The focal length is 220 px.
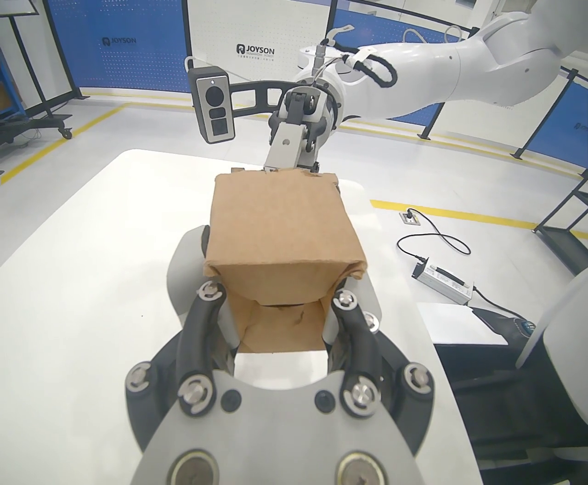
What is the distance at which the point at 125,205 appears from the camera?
384 millimetres

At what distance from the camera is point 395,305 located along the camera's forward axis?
0.327m

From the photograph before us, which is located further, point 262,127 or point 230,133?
point 262,127

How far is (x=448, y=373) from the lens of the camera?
1.777 ft

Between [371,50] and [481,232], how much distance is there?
1896 mm

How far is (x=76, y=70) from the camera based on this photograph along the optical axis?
232.3 centimetres

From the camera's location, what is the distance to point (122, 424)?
0.612ft

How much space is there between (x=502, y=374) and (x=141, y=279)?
33.12 inches

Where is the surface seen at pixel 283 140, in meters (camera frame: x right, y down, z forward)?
(0.002, -0.081, 0.167)

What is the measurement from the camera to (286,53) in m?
2.238

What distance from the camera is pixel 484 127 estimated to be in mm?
2743

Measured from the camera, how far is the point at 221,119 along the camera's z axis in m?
0.230

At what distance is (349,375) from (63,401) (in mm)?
283

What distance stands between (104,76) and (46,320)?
3.519 metres

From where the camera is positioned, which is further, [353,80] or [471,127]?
[471,127]

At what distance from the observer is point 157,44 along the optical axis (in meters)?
2.184

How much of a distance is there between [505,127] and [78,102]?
5.471 meters

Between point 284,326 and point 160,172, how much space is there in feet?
1.580

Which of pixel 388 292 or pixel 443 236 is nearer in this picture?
pixel 388 292

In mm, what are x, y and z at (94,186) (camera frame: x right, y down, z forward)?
(-358, -115, 406)

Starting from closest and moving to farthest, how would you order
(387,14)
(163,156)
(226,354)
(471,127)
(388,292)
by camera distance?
(226,354) < (388,292) < (163,156) < (387,14) < (471,127)

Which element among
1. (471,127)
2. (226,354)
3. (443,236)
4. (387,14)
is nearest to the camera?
(226,354)

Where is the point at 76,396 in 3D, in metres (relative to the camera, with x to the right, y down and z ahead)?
(-0.197, 0.144, 0.193)
